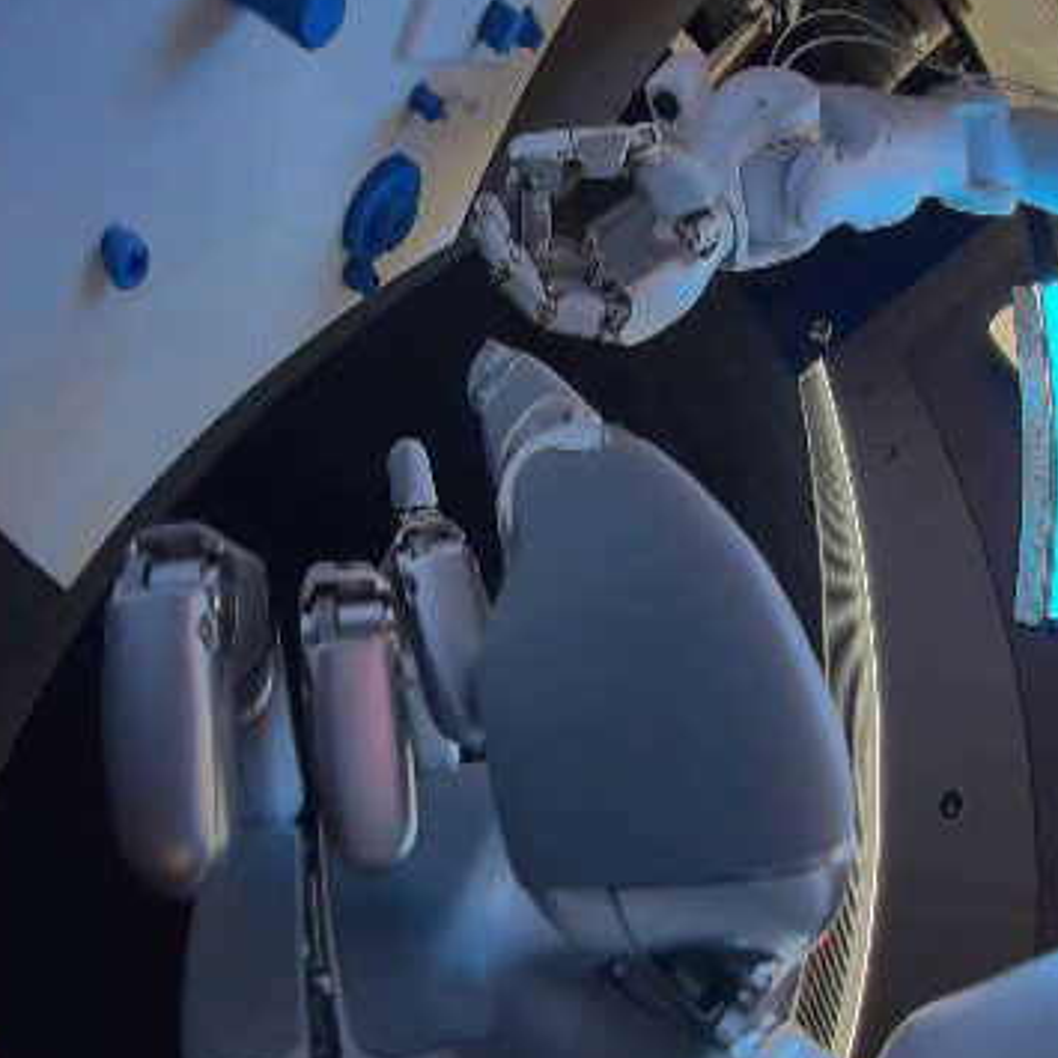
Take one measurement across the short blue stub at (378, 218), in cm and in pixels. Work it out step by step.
True span ≈ 7.5 cm
Edges: (346, 282), (408, 159)
Apparent span = √((408 − 346)² + (282 − 159)²) = 138 px
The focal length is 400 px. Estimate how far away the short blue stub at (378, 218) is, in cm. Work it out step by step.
Depth = focal length × true span / apparent span = 400 × 7.5 / 138 = 21.7 cm
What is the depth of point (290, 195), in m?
0.15
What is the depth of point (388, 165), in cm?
18.9
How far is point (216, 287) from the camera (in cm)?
14.2
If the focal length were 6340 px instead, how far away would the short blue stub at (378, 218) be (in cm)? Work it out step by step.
Depth = focal length × true span / apparent span = 6340 × 7.5 / 138 = 344.6 cm
